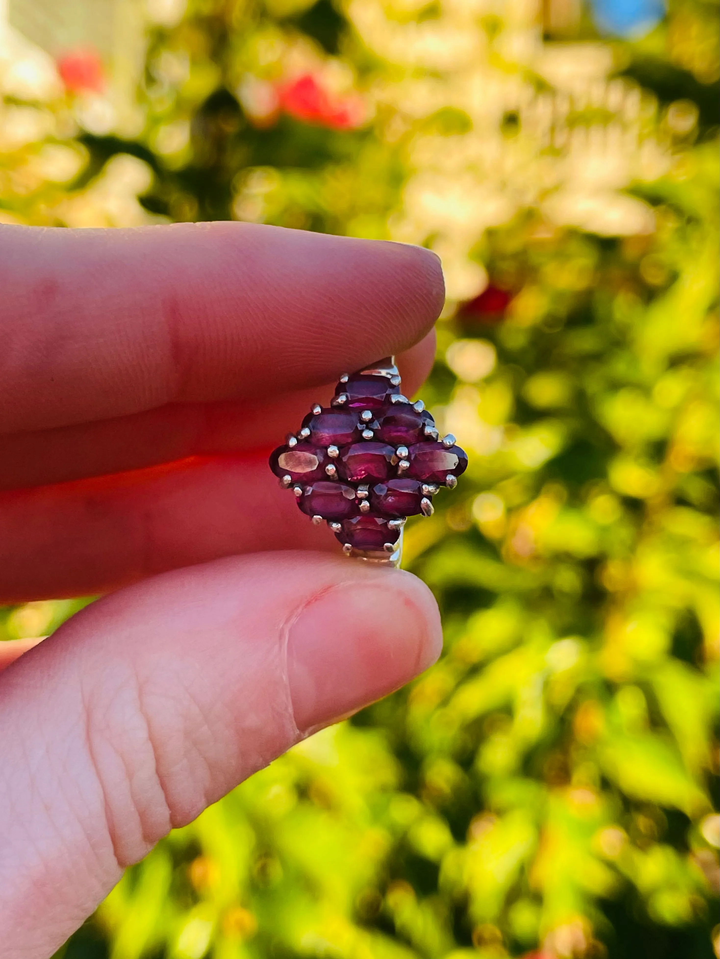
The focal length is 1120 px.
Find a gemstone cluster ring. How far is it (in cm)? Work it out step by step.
Location: (368, 462)
Endpoints: (352, 556), (387, 357)
Size in pixels = √((387 - 352)² + (556 - 357)²) = 202 px
Actual size ≈ 1.7 cm
Depth = focal length × actual size / size in pixels = 1120 × 1.7 / 202 = 9.4 cm
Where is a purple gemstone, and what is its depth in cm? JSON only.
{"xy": [367, 532], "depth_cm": 9.3}
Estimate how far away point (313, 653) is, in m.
0.088
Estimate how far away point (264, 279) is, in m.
0.100
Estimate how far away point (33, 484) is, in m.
0.110
